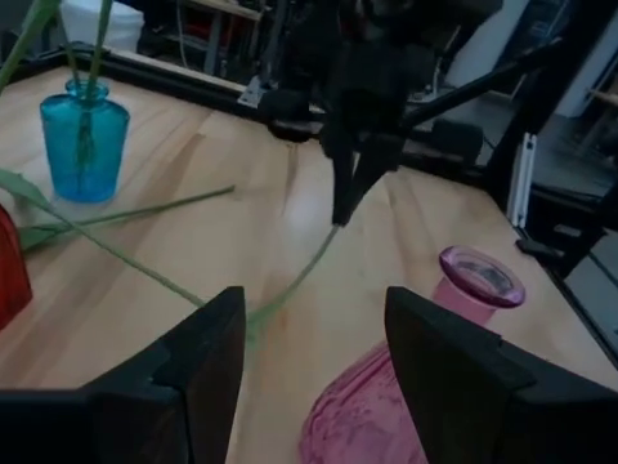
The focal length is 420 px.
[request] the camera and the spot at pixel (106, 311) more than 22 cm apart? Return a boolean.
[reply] true
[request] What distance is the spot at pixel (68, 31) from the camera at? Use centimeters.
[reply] 213.2 cm
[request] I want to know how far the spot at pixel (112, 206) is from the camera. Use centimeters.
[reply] 37.6 cm
